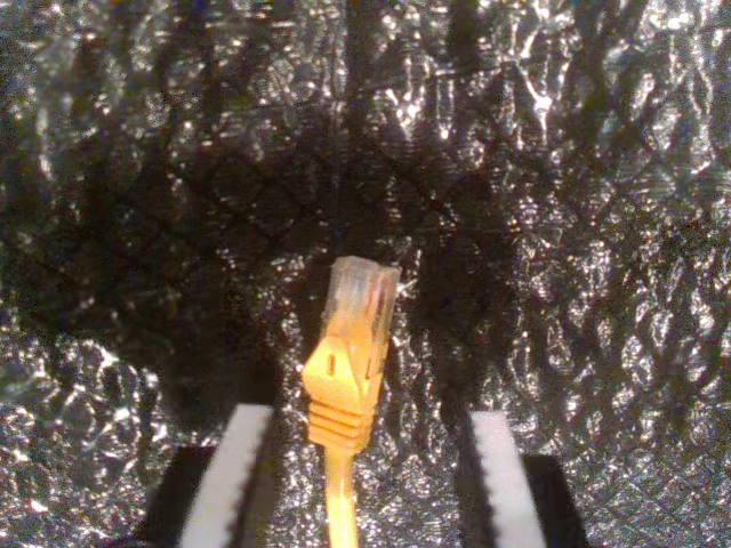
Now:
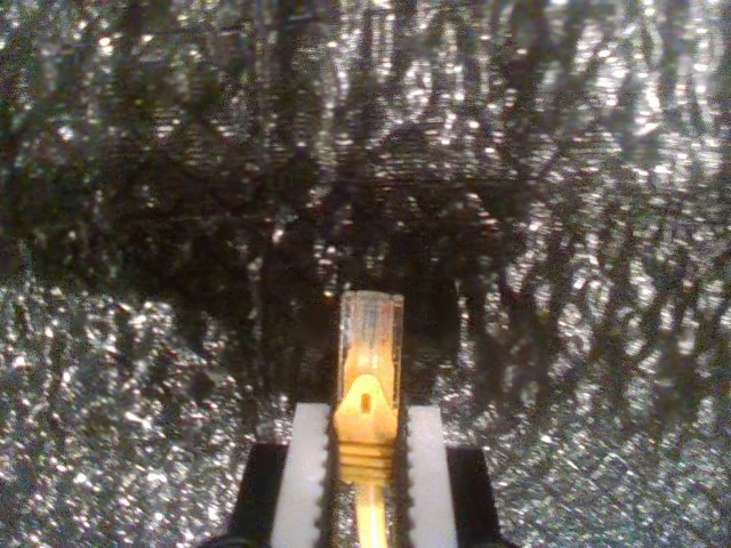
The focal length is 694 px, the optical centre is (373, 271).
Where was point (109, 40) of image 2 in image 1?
[192, 120]
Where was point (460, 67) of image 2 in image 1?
[519, 122]
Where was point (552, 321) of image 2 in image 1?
[615, 353]
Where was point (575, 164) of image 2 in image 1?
[633, 205]
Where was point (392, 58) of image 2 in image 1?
[454, 117]
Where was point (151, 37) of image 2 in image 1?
[229, 114]
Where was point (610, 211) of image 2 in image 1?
[668, 246]
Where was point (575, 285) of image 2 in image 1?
[636, 319]
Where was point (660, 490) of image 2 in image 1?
[721, 507]
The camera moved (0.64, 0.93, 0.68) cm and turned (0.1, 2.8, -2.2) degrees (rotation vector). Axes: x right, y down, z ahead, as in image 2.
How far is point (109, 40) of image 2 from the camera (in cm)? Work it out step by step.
Match in image 1: (192, 120)
Lens distortion: small
Corrected for the turn = (192, 120) rotated by (-0.1, -2.8, 2.2) degrees = (161, 112)
Shift in y = 112 - 40 = 72 px
Pixels from centre = 112 - 271 = -159 px
Depth = (focal length · move down - pixels from centre · move ahead) / shift = (694 · 0.93 - (-159) · 0.68) / 72 = (645.42 - (-108.12)) / 72 = 753.54 / 72 = 10.5 cm
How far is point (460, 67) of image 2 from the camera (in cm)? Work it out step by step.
Match in image 1: (519, 122)
Lens distortion: small
Corrected for the turn = (519, 122) rotated by (-0.1, -2.8, 2.2) degrees = (489, 130)
Shift in y = 130 - 67 = 63 px
Pixels from centre = 130 - 271 = -141 px
Depth = (focal length · move down - pixels from centre · move ahead) / shift = (694 · 0.93 - (-141) · 0.68) / 63 = (645.42 - (-95.88)) / 63 = 741.3 / 63 = 11.8 cm
